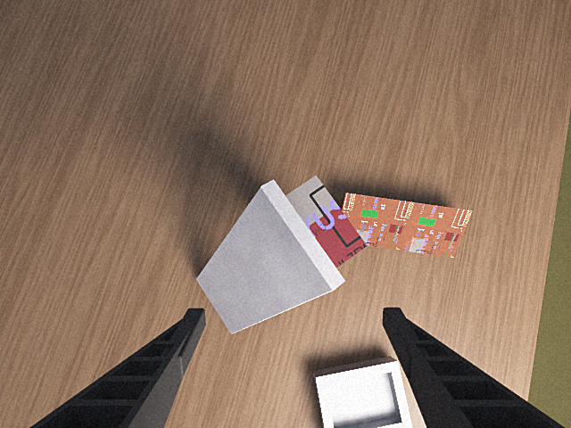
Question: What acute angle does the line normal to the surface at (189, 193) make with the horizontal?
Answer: About 90°.

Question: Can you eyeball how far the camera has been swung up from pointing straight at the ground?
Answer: About 10°.

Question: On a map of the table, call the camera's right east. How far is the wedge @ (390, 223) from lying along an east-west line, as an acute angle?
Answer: About 8°.

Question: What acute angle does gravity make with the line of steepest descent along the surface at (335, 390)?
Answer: About 90°.

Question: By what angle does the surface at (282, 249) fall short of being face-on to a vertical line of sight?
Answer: About 65°.

